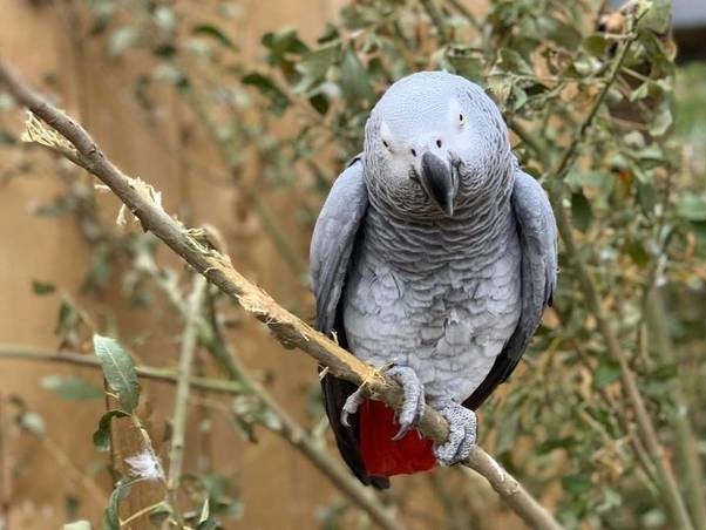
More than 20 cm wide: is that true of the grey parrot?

no

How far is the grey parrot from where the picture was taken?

88.4 cm

